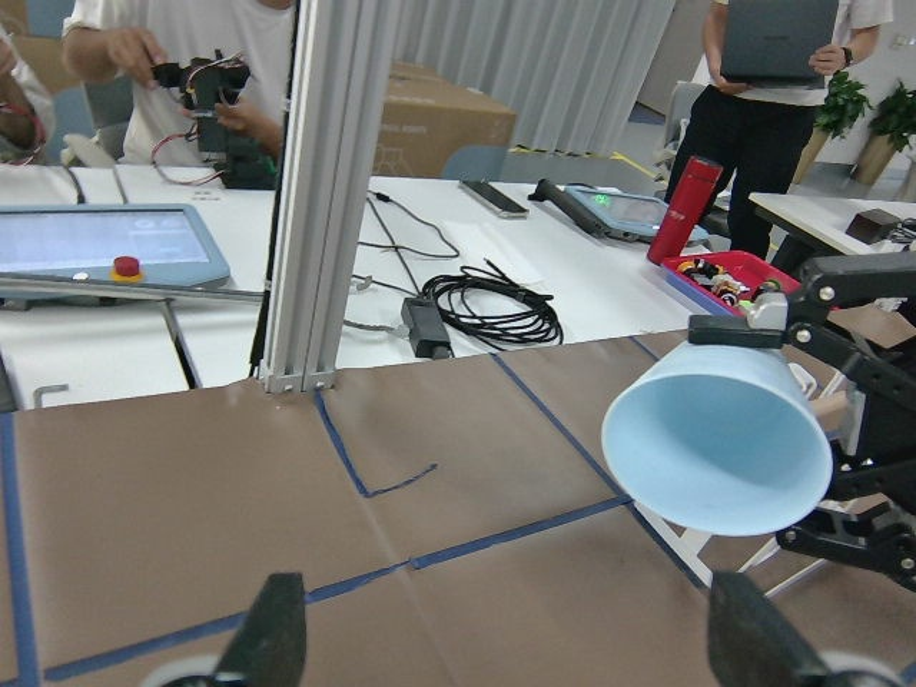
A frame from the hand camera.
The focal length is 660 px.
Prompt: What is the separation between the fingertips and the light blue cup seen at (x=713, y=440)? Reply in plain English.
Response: The distance from the fingertips to the light blue cup seen at (x=713, y=440) is 18.9cm.

